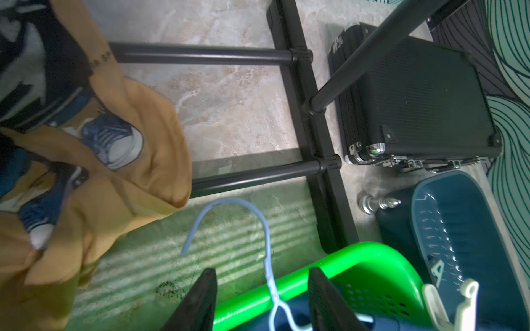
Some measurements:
As the camera sees it, are both 'the gripper isn't left of the white clothespin at [466, 309]' and 'the white clothespin at [466, 309] isn't right of the gripper' true? Answer: No
Going to the white clothespin at [466, 309] and then back again, does the gripper move leftward first, in the camera's view? Answer: No
